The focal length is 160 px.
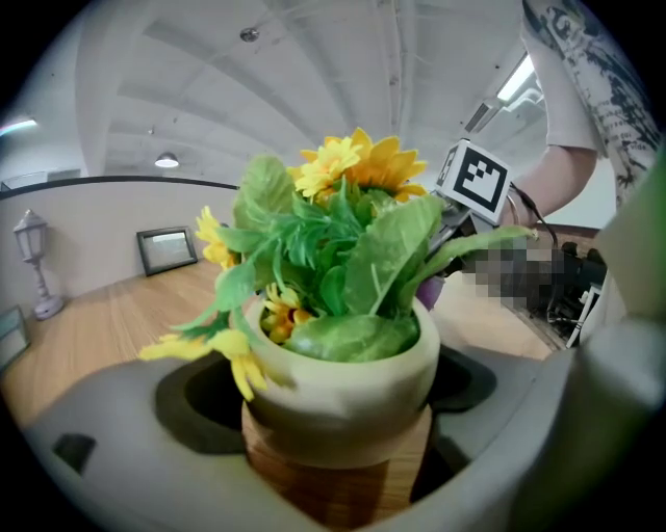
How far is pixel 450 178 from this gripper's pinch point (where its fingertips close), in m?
0.173

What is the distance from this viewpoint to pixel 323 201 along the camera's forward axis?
0.323 feet

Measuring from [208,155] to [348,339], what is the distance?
6.432 meters

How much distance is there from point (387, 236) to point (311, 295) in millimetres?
55

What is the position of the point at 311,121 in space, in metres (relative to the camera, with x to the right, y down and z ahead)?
(-0.577, -3.711, 3.230)

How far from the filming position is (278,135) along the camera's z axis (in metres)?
3.690

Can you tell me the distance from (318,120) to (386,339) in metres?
4.876

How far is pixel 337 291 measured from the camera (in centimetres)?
8.6

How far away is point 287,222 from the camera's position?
3.58 inches

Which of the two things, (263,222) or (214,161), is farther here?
(214,161)

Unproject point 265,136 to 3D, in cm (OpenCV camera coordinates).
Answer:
(-198.5, -370.6, 362.8)

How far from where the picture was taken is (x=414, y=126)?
9.338ft

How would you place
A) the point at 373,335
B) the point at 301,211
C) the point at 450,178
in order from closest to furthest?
the point at 373,335 → the point at 301,211 → the point at 450,178

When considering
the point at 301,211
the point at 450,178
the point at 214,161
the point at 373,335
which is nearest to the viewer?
the point at 373,335

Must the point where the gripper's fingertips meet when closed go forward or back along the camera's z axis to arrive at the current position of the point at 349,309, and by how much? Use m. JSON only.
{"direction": "back", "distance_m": 0.025}

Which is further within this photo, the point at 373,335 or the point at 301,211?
the point at 301,211

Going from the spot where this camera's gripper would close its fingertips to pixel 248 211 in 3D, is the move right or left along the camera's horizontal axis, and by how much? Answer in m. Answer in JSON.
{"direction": "left", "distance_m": 0.064}

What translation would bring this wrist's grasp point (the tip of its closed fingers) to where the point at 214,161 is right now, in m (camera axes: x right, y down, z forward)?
(-4.085, -3.541, 3.925)

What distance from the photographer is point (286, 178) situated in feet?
0.322

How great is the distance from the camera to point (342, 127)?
3.477 meters

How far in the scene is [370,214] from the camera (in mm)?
97

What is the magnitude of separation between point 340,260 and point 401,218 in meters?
0.041

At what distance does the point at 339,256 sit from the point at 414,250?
0.042m

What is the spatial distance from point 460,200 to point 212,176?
7.226 m

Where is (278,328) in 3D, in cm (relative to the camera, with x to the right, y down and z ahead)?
(-3.2, 3.8, 8.4)

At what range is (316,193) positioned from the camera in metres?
0.098
